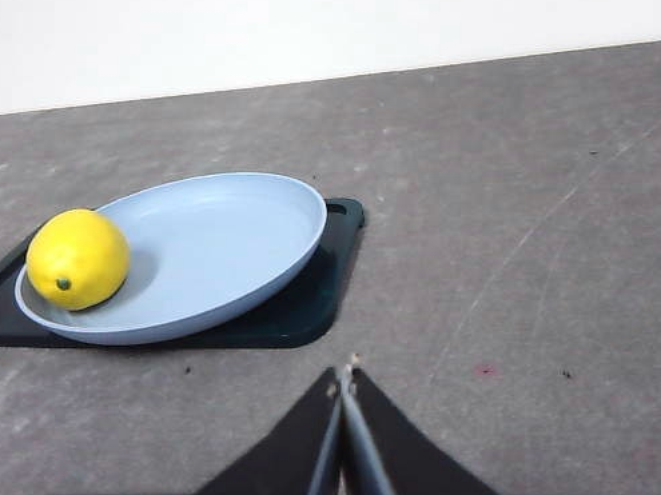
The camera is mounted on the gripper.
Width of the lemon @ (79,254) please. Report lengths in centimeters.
About 6.0 cm.
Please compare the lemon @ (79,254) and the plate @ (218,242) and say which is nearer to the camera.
The lemon.
